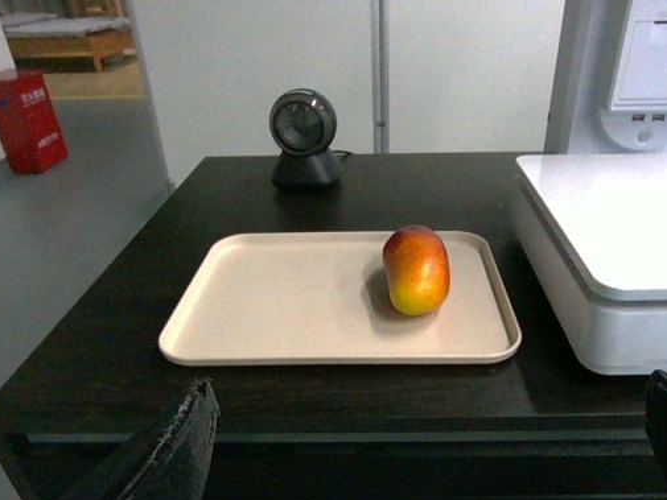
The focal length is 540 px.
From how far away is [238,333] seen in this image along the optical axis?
47.3 centimetres

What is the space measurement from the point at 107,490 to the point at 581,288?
0.37 m

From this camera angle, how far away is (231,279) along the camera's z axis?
55.5cm

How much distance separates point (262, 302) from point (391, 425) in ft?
0.63

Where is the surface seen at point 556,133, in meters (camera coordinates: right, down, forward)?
(0.296, -0.155, 0.684)

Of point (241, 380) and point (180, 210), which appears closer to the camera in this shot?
point (241, 380)

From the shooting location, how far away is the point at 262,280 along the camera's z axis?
549 millimetres

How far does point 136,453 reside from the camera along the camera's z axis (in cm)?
7.9

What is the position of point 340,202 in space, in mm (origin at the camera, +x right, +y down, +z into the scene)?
(10, -63, 716)

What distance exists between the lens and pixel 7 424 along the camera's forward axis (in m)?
0.41

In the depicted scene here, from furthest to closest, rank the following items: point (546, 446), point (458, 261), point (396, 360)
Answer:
point (458, 261)
point (396, 360)
point (546, 446)

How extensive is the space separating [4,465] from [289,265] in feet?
0.97

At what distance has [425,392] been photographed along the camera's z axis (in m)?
0.39

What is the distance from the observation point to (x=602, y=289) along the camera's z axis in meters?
0.35

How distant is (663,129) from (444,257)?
0.37m

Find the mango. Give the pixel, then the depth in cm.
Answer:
(416, 269), 45.5 cm

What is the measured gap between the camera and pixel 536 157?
573 millimetres

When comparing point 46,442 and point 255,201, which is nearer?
point 46,442
